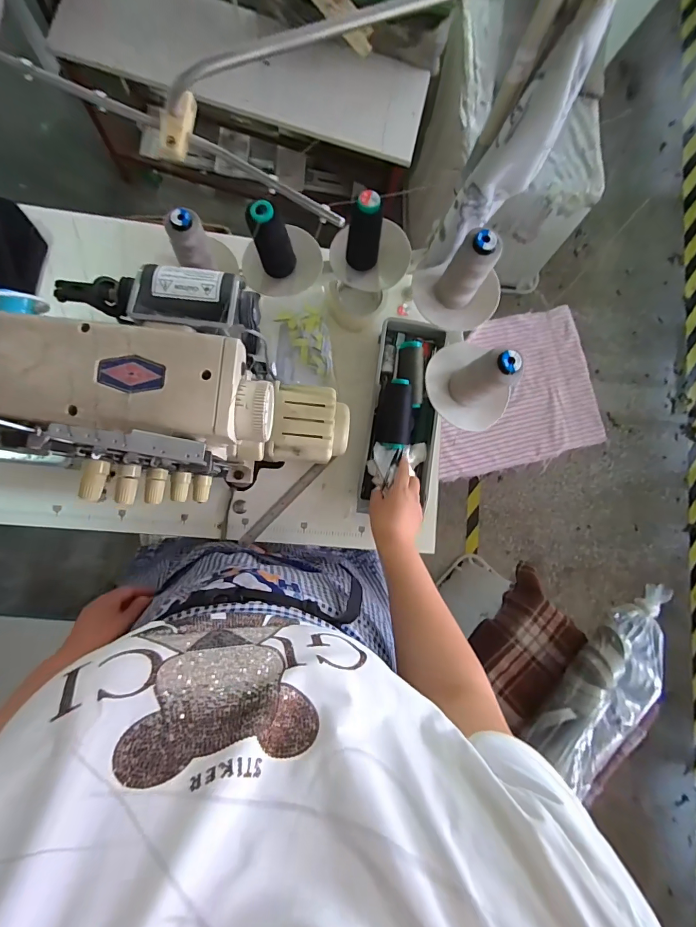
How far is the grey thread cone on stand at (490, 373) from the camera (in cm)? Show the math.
Edges: (448, 391), (522, 360)
True size ~ 9.9 cm
Size in pixels = sqrt((522 - 448)**2 + (391 - 360)**2) = 80 px
Focal length ~ 410 px
Distance = focal length * true size / size in pixels = 410 * 9.9 / 80 = 50.7 cm
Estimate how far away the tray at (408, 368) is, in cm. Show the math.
Edges: (390, 319), (363, 511)
True size ~ 33.6 cm
Size in pixels = sqrt((390 - 363)**2 + (511 - 319)**2) = 194 px
Distance = focal length * true size / size in pixels = 410 * 33.6 / 194 = 71.0 cm
